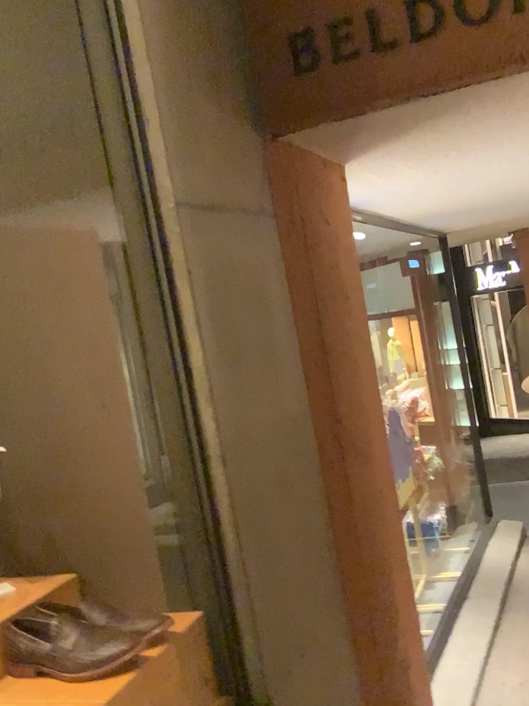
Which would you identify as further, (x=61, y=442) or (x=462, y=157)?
(x=462, y=157)

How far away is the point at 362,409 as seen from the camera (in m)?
2.46

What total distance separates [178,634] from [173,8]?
125 cm

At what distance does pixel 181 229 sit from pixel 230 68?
0.56 metres

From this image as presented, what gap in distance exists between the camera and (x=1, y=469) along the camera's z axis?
6.05 ft

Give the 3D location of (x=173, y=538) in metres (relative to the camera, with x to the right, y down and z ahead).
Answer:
(-0.18, 0.37, 1.71)

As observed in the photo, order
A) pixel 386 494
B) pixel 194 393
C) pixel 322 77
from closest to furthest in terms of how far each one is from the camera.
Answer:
pixel 194 393
pixel 322 77
pixel 386 494

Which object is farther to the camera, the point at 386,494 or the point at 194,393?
the point at 386,494

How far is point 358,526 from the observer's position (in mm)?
2316

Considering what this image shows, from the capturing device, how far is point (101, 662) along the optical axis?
1462 mm

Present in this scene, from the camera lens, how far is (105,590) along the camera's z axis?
1.78 metres

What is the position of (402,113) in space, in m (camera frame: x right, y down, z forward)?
(0.34, -0.59, 2.13)

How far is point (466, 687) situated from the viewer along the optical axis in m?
3.74

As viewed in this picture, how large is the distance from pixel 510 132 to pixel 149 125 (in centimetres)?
143

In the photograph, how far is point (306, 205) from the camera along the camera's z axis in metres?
2.34

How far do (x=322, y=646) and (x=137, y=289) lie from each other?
991mm

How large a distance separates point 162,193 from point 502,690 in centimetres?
296

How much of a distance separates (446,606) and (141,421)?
11.7ft

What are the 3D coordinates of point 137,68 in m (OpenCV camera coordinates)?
(-0.24, -0.54, 1.63)

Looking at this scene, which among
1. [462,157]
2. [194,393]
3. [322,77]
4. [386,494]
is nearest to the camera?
[194,393]

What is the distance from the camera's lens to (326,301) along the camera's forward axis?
242cm

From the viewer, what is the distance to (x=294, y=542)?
1.97 m
